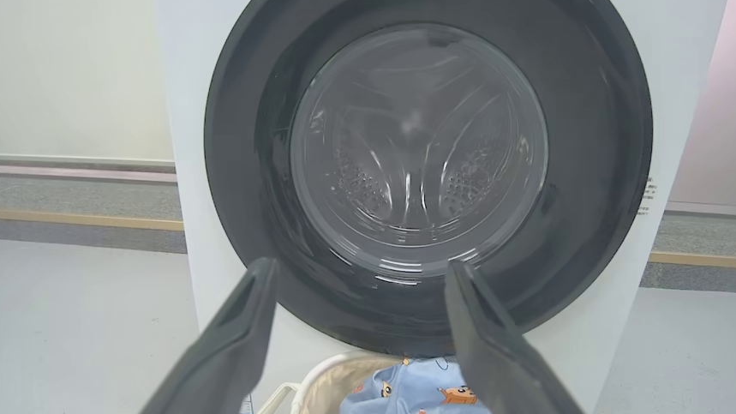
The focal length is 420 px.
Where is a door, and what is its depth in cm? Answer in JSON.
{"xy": [429, 133], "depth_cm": 51.2}
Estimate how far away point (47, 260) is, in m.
1.207
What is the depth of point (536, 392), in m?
0.069
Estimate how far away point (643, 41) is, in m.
0.424
